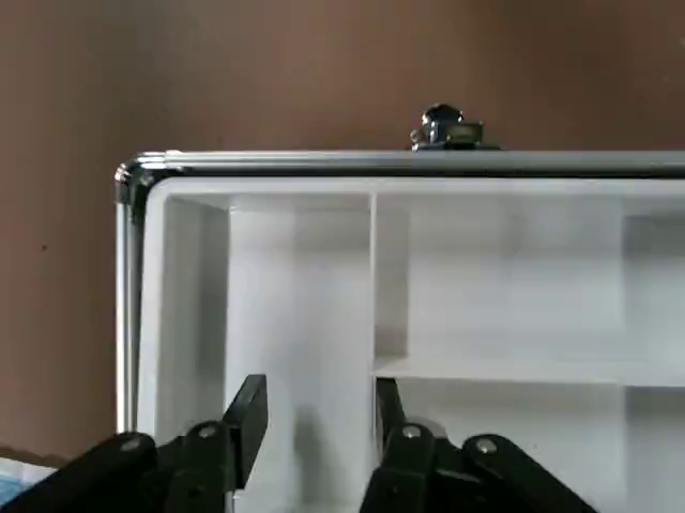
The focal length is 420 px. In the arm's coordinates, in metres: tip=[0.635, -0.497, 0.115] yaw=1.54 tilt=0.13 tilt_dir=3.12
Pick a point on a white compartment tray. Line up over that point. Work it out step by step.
White compartment tray: pixel (519, 301)
Spot straight below the gripper: (326, 376)
Offset right in the image ≈ 0.083 m
Offset up in the image ≈ 0.035 m
Image right, in the arm's axes = (cos(yaw), sin(yaw)) = (cos(1.54), sin(1.54)) = (0.031, 1.000)
Image up, in the arm's axes = (-sin(yaw), cos(yaw)) = (-1.000, 0.031)
Move = offset right · image right + offset up · image up = 0.083 · (0.031, 1.000) + 0.035 · (-1.000, 0.031) = (-0.032, 0.084) m
Target = tip + move = (0.635, -0.497) + (-0.032, 0.084) = (0.603, -0.413) m
Distance to move = √((-0.032)² + 0.084²) = 0.090 m
Lined up to begin with (within 0.02 m)? 0.090 ≥ 0.02, so no
